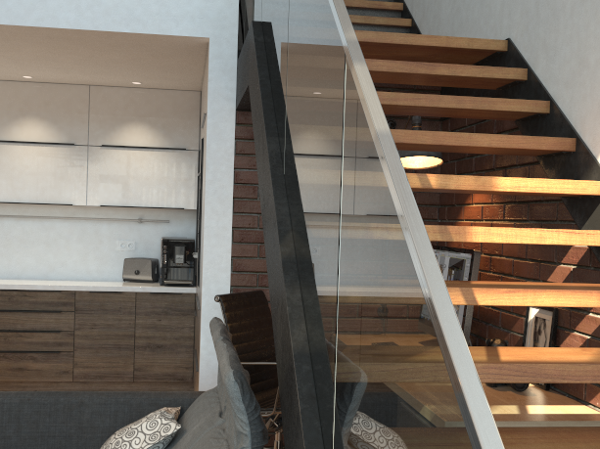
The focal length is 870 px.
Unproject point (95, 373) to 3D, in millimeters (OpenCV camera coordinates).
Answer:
(-1552, 1130, 6593)

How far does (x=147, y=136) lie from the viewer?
6.89 m

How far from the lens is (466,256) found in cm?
409

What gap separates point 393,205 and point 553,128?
7.72ft

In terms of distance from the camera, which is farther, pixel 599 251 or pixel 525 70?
pixel 525 70

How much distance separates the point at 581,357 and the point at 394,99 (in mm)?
1450

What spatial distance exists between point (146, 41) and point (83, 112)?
1.95 metres

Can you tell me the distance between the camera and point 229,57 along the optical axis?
16.1ft

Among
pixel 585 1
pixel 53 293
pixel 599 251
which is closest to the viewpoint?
pixel 599 251

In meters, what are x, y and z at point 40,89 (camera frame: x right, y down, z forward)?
(-2.01, -1.05, 6.78)

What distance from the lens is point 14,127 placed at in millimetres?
6757

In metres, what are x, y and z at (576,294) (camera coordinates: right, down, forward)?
(0.80, 0.20, 2.50)

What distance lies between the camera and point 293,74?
2670 mm

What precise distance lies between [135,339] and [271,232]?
4.16m

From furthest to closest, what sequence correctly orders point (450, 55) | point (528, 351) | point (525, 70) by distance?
point (450, 55) → point (525, 70) → point (528, 351)

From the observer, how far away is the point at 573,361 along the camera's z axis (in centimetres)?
228

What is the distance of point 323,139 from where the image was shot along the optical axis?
2.05 meters

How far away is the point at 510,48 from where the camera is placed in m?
4.00

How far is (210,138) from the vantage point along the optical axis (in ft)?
16.0

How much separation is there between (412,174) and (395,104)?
592mm

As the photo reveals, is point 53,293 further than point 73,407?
Yes

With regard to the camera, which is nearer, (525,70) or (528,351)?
(528,351)

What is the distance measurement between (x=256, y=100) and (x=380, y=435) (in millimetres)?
2254
